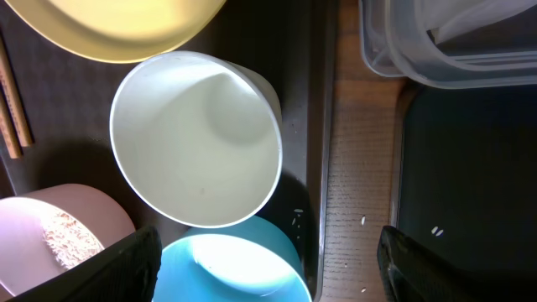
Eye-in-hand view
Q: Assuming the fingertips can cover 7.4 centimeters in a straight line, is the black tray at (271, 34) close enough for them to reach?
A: Nope
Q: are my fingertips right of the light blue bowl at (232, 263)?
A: Yep
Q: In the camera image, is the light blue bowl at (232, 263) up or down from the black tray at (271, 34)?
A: down
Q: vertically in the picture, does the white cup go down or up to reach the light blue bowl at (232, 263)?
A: down
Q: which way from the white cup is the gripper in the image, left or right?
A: right
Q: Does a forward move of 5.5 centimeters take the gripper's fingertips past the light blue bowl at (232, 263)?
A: Nope
